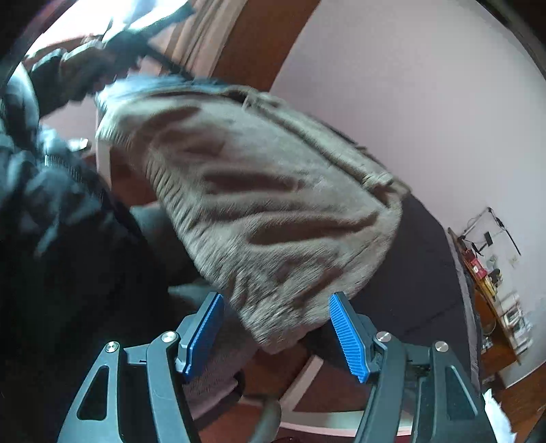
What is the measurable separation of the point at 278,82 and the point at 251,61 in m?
0.45

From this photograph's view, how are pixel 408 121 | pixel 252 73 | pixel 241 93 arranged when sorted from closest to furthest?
pixel 241 93 < pixel 408 121 < pixel 252 73

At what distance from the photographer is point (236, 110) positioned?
37.6 cm

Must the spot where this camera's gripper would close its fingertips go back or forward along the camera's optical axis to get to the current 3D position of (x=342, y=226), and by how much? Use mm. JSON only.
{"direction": "forward", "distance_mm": 90}

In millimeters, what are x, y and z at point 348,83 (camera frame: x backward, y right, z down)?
(-1394, 628, -1367)

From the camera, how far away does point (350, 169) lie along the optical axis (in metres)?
0.36

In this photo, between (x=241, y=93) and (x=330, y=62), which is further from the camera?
(x=330, y=62)

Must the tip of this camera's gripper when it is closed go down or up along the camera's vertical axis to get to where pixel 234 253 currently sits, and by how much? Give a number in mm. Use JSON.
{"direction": "up", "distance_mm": 28}

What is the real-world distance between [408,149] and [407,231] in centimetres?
149.8

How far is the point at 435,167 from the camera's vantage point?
50.39 inches

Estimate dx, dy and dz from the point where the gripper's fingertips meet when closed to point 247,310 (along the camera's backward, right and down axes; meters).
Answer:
(-0.005, -0.019, 0.009)

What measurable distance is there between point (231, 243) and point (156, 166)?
0.417 feet

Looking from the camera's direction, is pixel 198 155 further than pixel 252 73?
No

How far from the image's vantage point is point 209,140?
0.761 ft

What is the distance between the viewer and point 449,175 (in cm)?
122.5

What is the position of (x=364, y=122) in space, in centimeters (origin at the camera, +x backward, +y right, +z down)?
(-148.9, 74.6, -100.9)

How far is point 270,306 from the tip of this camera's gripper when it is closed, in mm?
10

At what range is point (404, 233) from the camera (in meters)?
0.34

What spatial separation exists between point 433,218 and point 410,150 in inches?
44.86

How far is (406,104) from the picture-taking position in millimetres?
1201

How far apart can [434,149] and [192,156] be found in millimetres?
1807

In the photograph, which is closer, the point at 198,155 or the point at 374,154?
the point at 198,155

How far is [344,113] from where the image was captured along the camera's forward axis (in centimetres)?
155.1

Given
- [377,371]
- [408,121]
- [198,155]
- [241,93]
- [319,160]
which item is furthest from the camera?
[408,121]

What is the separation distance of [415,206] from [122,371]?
0.70 m

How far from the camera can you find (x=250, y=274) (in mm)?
141

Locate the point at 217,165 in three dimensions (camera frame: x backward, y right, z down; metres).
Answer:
(-0.198, -0.058, -0.076)
